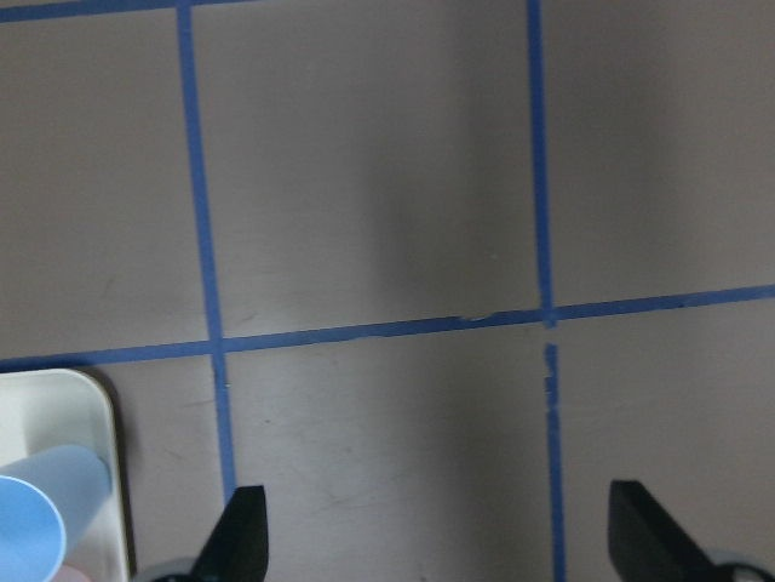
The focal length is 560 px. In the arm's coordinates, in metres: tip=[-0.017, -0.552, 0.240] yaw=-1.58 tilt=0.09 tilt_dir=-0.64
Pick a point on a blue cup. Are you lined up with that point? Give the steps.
Blue cup: pixel (55, 490)
Going straight down, the gripper lands at: (392, 359)
Offset right in the picture ≈ -0.208 m
Offset up in the picture ≈ -0.063 m
Picture right, in the arm's axes = (cos(yaw), sin(yaw)) = (cos(-1.58), sin(-1.58)) = (-0.009, -1.000)
Picture up, in the arm's axes = (-sin(yaw), cos(yaw)) = (1.000, -0.009)
Move = offset right × picture right + offset up × picture up = -0.208 × (-0.009, -1.000) + (-0.063) × (1.000, -0.009) = (-0.061, 0.209) m
Target = tip + move = (-0.017, -0.552) + (-0.061, 0.209) = (-0.078, -0.343) m
Distance to move = √((-0.061)² + 0.209²) = 0.218 m
Lined up (within 0.02 m)? 0.218 ≥ 0.02, so no
